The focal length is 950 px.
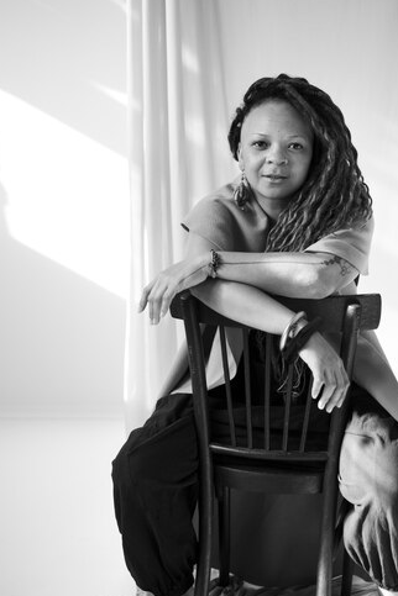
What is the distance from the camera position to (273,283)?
7.27 ft

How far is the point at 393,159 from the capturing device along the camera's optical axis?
3385 mm

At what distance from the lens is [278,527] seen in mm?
2688

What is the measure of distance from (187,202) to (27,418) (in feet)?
6.83

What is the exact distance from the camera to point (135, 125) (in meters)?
3.20

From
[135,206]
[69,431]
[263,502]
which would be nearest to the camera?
[263,502]

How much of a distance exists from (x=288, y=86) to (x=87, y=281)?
9.11 feet

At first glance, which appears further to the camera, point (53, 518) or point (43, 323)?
point (43, 323)

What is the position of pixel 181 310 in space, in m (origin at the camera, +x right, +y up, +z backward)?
(-0.04, -0.03, -2.15)

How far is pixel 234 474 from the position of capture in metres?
2.18

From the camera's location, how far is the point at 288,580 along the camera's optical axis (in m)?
2.70

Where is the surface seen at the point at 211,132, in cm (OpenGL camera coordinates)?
(4, 57, -326)

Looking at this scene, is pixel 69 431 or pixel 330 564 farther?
pixel 69 431

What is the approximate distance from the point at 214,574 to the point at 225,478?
2.54ft

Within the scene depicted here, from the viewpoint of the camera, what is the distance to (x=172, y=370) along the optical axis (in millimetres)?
2530

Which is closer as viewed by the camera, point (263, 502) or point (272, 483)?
point (272, 483)

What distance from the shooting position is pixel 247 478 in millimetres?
2169

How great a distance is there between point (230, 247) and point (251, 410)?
0.45m

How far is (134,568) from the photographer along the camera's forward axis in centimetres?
216

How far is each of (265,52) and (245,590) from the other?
1.81 meters

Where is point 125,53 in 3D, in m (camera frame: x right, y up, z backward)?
(-0.37, 1.24, -4.85)

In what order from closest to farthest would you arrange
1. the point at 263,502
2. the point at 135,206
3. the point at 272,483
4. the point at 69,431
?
the point at 272,483
the point at 263,502
the point at 135,206
the point at 69,431

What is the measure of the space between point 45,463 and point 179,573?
75.2 inches
